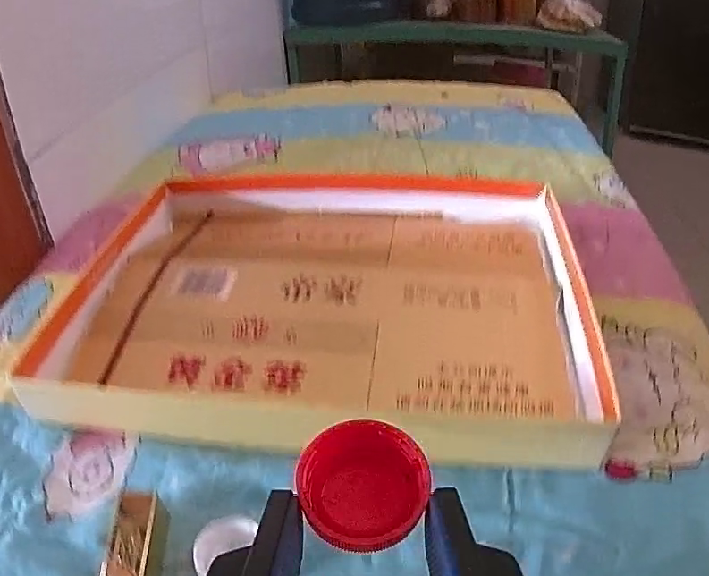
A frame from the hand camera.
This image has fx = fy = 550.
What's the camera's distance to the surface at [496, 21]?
Its depth is about 120.9 cm.
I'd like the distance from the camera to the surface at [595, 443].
The depth is 21.3 cm.
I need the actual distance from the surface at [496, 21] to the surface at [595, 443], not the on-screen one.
Around 125.8 cm, point to point.
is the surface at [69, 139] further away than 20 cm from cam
yep
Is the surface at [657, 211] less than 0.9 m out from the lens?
nope
